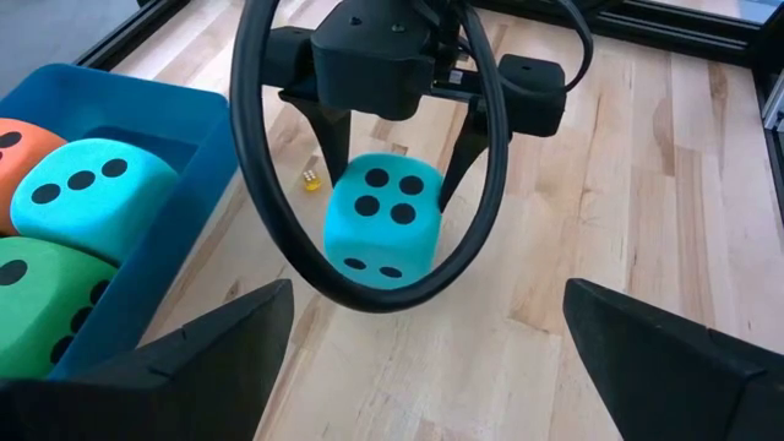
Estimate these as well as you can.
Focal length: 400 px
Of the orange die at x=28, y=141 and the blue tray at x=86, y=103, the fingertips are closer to the orange die.
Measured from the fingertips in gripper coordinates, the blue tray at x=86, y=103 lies 31.4 cm to the left, 3.5 cm up and 30.3 cm forward.
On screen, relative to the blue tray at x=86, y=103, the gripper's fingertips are lower.
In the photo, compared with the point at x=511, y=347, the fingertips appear higher.
